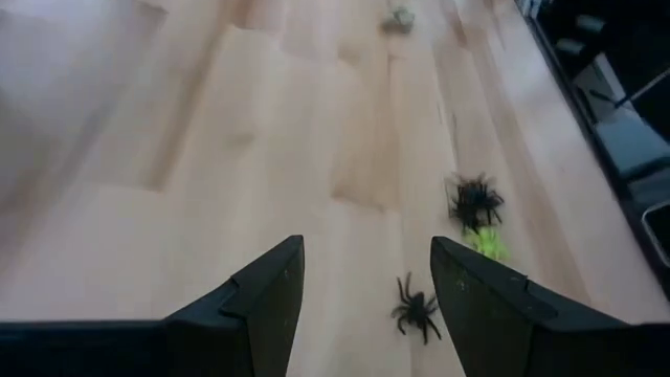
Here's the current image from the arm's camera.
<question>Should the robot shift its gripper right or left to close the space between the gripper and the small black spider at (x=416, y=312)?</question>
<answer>right</answer>
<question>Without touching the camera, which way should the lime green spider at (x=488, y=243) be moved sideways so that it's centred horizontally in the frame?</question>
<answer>left</answer>
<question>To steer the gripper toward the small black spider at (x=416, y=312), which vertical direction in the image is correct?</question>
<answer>down</answer>
